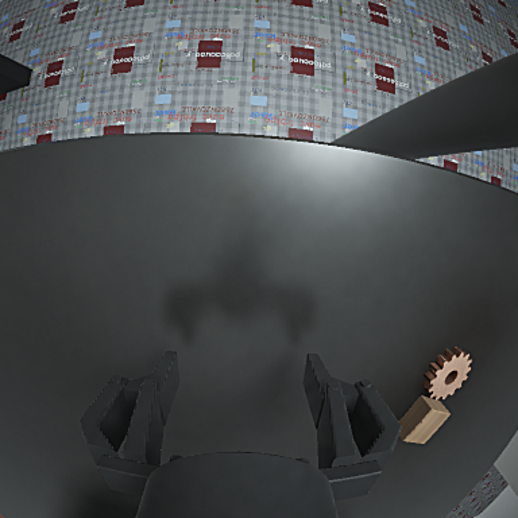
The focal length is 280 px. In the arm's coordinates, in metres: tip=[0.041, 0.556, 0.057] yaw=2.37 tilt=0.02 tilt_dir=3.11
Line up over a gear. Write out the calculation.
Gear: pixel (440, 371)
Where the gripper would land: (241, 349)
Error right in the image ~ 0.144 m
Error up in the image ~ -0.023 m
Image right, in the arm's axes = (cos(yaw), sin(yaw)) = (cos(2.37), sin(2.37)) = (-0.717, 0.697)
Image up, in the arm's axes = (-sin(yaw), cos(yaw)) = (-0.697, -0.717)
Move = error right * image right + error up * image up = 0.144 * (-0.717, 0.697) + (-0.023) * (-0.697, -0.717) = (-0.087, 0.117) m
Target = tip + move = (0.041, 0.556) + (-0.087, 0.117) = (-0.046, 0.673) m
Length of the move = sqrt((-0.087)**2 + 0.117**2) = 0.146 m
Lined up before the move (within 0.02 m)? 0.146 >= 0.02, so no
